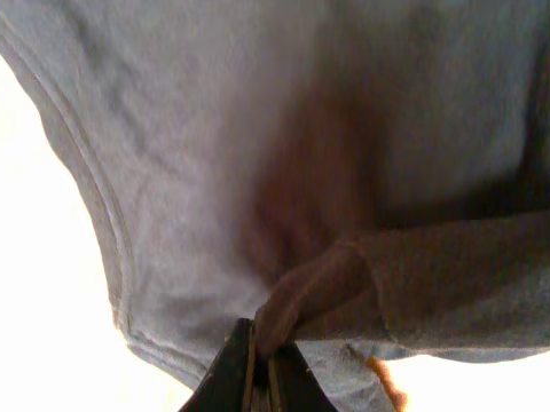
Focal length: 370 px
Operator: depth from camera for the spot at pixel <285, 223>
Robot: Approximately 14.7 centimetres
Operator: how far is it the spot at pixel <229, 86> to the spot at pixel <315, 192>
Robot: Approximately 4.9 centimetres
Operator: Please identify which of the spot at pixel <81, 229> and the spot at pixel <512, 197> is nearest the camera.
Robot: The spot at pixel <512, 197>
